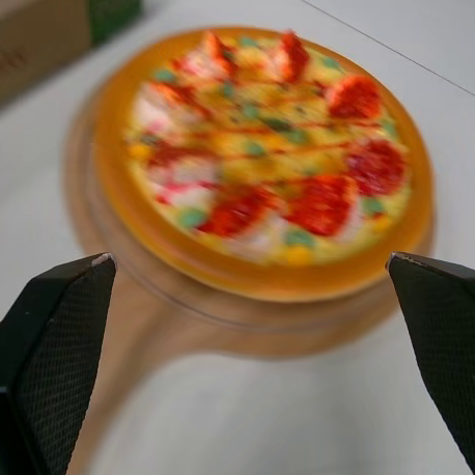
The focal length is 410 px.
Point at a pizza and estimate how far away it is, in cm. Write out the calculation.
Pixel: (267, 148)
Edges: (146, 79), (397, 225)
Size in pixels = sqrt((397 - 146)^2 + (225 - 79)^2) = 290 px
True size: about 14.1 cm
Depth = focal length * true size / size in pixels = 410 * 14.1 / 290 = 19.9 cm
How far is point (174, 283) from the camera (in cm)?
17.4
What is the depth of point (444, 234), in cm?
21.4
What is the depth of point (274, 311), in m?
0.175
